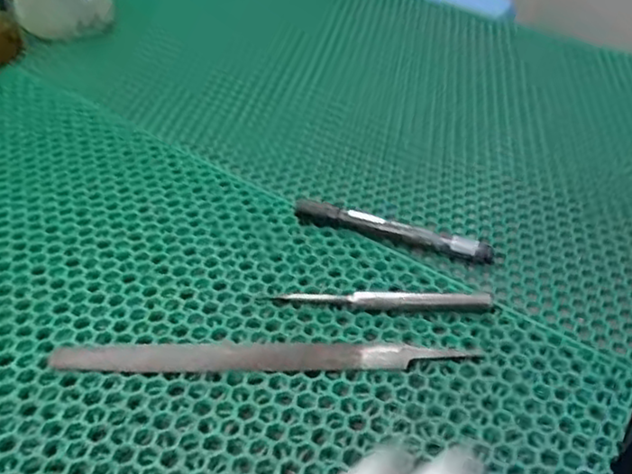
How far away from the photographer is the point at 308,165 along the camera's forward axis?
1.899ft

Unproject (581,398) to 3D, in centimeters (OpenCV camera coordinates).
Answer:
(15.2, 9.2, 37.4)

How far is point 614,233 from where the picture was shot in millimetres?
488

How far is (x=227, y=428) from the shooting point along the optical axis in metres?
0.377

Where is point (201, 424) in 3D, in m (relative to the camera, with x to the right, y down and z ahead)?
(-0.057, 0.098, 0.379)

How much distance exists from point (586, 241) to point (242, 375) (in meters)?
0.267

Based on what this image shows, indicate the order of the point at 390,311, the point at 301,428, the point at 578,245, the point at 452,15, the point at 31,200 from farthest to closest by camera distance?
the point at 452,15, the point at 31,200, the point at 578,245, the point at 390,311, the point at 301,428

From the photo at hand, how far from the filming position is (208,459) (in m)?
0.363

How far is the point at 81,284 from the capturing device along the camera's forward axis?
1.533 ft

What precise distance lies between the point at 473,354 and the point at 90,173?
0.338m

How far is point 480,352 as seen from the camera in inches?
15.87

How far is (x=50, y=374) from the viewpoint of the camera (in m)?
0.413

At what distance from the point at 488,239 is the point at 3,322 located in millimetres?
320

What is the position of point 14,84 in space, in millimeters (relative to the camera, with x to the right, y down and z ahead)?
(-278, -147, 681)

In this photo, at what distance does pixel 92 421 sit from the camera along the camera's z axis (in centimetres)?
38.7

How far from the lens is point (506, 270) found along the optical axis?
1.526 ft

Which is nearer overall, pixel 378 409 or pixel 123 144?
pixel 378 409

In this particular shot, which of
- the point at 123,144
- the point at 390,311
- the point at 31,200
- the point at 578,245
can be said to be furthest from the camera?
the point at 123,144

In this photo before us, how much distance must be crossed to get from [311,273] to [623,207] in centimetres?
25.1

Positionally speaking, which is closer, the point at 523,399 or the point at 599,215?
the point at 523,399

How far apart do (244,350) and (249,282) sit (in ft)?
0.192

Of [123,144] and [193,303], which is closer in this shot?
[193,303]

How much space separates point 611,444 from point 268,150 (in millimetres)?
370
